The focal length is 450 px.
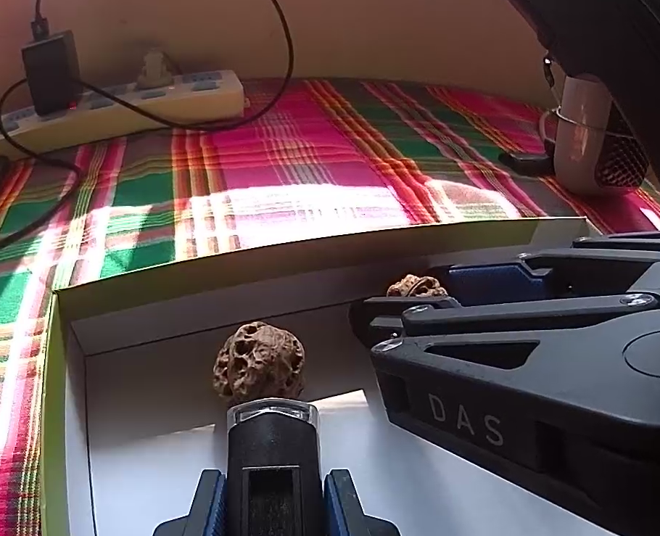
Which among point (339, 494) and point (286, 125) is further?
point (286, 125)

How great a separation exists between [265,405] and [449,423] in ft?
0.199

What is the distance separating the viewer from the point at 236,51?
0.421m

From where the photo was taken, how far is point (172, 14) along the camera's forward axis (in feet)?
1.234

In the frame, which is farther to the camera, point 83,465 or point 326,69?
point 326,69

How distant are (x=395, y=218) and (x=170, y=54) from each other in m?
0.315

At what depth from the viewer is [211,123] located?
1.100ft

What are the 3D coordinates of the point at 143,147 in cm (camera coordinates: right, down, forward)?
(-12.8, -9.2, 29.5)

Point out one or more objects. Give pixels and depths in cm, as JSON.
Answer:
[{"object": "black cylinder", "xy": [270, 529], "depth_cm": 9.1}]

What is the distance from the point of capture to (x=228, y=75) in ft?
1.196

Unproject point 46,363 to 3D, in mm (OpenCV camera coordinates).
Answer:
(-79, 23, 105)

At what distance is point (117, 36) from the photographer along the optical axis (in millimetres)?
370

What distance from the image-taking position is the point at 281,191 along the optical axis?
0.250 metres

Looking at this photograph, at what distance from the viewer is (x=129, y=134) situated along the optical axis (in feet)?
1.043

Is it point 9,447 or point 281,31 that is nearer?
point 9,447

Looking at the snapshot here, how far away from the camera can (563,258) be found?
0.137 metres

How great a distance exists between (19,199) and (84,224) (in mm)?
78

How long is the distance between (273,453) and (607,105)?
316 mm
